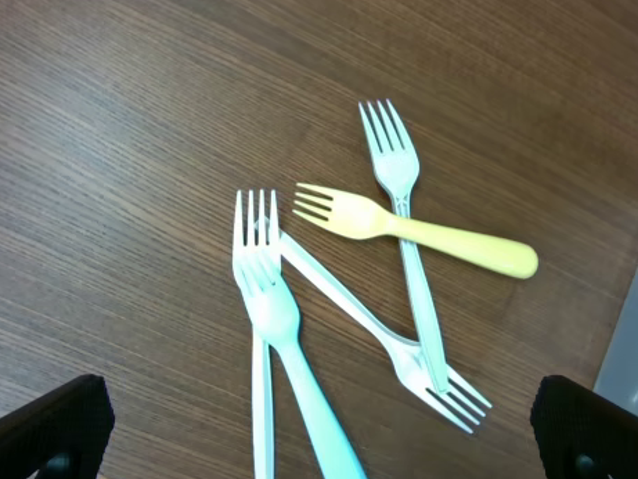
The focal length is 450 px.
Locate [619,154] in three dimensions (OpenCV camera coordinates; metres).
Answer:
(0.207, -0.059, 0.303)

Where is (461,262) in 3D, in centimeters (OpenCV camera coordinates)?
(8.9, 1.4, 27.8)

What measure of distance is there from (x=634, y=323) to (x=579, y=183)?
0.330 feet

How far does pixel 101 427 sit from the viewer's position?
0.093 meters

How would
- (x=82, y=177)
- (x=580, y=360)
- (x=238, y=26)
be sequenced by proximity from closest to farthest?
(x=82, y=177)
(x=238, y=26)
(x=580, y=360)

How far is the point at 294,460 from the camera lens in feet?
0.824

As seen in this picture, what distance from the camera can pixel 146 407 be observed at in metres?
0.241

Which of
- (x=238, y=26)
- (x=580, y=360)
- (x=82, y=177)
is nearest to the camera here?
(x=82, y=177)

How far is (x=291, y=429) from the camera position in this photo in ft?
0.829

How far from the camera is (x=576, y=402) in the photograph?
0.080 meters

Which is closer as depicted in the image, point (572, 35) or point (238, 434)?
point (238, 434)

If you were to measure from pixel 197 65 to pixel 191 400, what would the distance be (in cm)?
18.9

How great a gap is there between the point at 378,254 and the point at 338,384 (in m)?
0.079

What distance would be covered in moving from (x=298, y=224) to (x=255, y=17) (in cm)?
12.7

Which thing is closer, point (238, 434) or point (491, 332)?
point (238, 434)

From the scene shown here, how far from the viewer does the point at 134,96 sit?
25.2 cm

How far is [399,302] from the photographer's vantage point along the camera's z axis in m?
0.269

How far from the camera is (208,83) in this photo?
0.853 ft

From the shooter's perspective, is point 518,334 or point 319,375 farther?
point 518,334

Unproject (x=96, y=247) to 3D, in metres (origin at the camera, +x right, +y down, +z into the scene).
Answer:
(-0.120, 0.004, 0.242)

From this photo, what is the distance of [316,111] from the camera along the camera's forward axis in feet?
0.884

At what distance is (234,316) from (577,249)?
0.224 metres

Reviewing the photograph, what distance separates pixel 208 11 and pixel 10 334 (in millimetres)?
208
